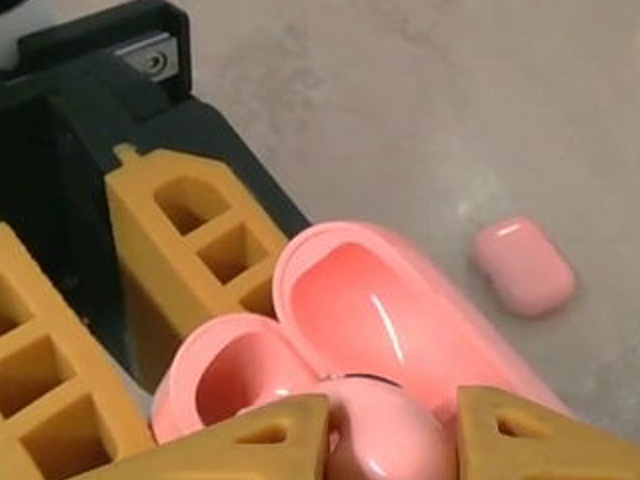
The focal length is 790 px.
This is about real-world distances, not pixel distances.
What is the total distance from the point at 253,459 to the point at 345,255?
39 millimetres

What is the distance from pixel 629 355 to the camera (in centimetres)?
43.0

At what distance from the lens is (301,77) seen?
0.556 meters

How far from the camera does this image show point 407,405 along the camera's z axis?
0.090 metres

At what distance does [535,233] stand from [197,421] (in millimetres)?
375

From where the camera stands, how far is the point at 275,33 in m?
0.585

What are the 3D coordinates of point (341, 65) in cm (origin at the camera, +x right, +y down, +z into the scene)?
(1.6, -12.8, 56.6)

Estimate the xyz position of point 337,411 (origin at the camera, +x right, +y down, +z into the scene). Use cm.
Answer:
(0.2, 1.9, 9.2)

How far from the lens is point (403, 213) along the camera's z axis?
484 millimetres

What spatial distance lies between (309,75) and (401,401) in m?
0.487

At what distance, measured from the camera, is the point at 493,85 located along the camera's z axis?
559 millimetres

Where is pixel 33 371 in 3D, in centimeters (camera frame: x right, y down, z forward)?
(-4.1, 1.8, 11.9)

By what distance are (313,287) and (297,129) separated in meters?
0.420

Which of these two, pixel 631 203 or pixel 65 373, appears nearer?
pixel 65 373

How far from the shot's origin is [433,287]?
0.347 ft

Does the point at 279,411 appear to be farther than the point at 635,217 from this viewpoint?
No

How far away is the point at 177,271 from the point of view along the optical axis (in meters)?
0.129

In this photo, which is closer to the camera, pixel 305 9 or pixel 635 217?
pixel 635 217

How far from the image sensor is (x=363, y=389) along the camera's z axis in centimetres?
9.3

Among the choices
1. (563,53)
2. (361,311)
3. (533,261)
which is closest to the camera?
(361,311)

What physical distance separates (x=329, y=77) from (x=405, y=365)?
1.538 ft

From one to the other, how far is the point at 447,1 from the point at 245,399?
0.561m

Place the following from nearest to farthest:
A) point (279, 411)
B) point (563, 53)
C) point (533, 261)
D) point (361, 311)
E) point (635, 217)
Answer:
1. point (279, 411)
2. point (361, 311)
3. point (533, 261)
4. point (635, 217)
5. point (563, 53)
